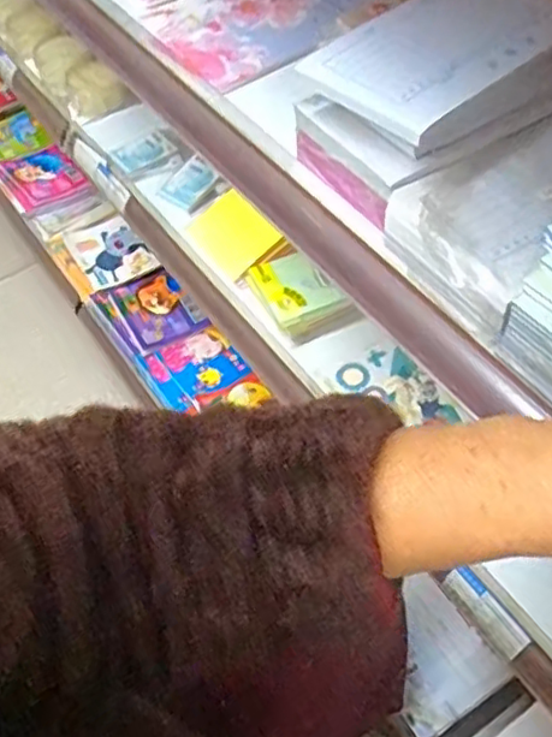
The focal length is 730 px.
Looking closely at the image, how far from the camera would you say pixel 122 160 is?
2.933ft

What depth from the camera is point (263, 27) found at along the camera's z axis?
0.645 metres

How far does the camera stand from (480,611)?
0.601m

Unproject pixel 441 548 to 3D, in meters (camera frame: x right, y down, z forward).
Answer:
(0.063, 0.068, 0.278)

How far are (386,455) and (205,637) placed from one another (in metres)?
0.100

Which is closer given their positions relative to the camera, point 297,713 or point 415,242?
point 415,242

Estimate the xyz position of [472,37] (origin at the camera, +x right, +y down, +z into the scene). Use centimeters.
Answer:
(12.9, -21.7, 47.4)

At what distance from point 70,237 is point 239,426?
941 mm

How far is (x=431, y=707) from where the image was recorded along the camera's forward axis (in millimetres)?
762

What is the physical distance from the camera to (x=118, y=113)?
3.246 feet

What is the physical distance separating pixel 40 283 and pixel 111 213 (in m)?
0.369

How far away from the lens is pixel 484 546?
0.273 meters

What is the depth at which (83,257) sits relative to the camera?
44.21 inches

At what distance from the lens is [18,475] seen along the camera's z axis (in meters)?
0.266

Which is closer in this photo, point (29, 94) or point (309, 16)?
point (309, 16)

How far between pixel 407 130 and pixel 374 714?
1.692 feet

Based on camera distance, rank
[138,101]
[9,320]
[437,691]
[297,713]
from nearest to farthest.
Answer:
[297,713] → [437,691] → [138,101] → [9,320]

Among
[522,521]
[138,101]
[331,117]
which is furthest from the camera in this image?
[138,101]

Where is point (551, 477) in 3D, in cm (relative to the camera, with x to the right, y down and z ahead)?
(9.9, 3.9, 26.3)

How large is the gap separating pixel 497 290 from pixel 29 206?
1.084 m

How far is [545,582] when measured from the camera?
604 mm

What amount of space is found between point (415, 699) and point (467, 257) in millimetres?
536

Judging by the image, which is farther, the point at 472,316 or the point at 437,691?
the point at 437,691
